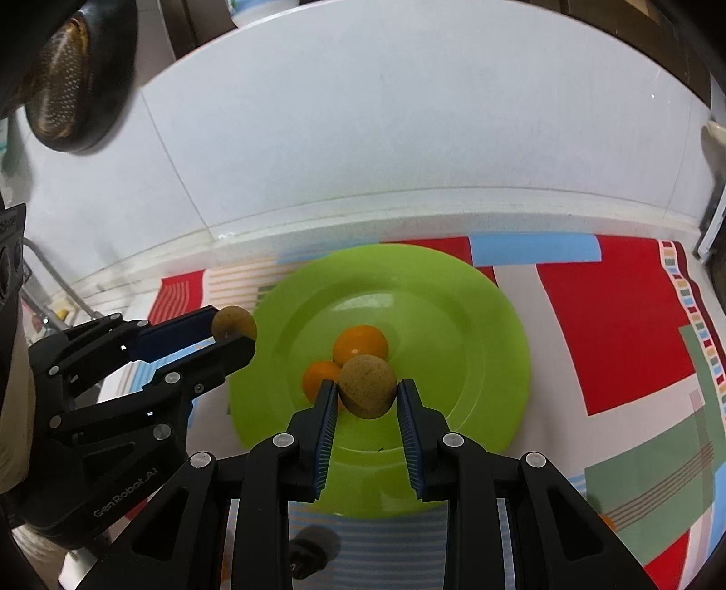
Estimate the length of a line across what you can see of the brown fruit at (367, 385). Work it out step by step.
Physical span ≈ 2.7 cm
Opposite edges: (357, 416), (377, 357)
Span in the image = sqrt((377 - 357)^2 + (416 - 357)^2) = 62 px
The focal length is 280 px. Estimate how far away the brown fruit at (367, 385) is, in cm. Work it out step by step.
Depth = focal length * physical span / span in the image = 280 * 2.7 / 62 = 12.2 cm
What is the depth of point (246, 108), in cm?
17.0
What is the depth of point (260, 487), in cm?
5.6
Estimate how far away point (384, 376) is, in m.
0.113
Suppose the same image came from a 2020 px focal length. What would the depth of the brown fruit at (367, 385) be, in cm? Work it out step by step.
Depth = focal length * physical span / span in the image = 2020 * 2.7 / 62 = 88.0 cm
